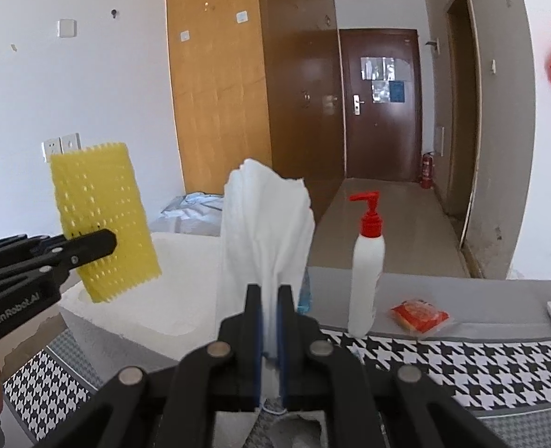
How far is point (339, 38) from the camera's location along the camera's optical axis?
10.054 feet

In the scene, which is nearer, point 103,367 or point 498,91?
point 103,367

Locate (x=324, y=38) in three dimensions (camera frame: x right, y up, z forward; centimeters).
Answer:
(49.1, 181.5, 235.8)

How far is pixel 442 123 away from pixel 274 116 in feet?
7.375

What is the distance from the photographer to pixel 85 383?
289 mm

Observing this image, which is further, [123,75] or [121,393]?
[123,75]

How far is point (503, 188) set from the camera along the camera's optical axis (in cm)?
117.9

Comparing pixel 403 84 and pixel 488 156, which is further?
pixel 403 84

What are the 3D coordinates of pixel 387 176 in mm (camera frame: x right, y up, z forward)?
(1503, 624, 3589)

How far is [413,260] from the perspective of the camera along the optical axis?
1.837m

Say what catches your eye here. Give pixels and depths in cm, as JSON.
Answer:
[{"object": "white cloth", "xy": [263, 228], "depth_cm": 13.9}, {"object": "crumpled grey rag", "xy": [298, 439], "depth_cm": 22.5}, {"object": "white pump bottle", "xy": [367, 275], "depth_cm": 32.9}, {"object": "small orange packet", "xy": [419, 315], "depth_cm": 35.9}]

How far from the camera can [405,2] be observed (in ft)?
8.322

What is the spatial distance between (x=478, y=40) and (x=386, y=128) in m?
2.132

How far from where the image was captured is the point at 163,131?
1444 millimetres

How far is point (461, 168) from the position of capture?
2.233 meters

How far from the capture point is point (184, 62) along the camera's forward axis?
1350mm

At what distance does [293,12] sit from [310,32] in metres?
0.413

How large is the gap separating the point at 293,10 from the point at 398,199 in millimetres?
2209
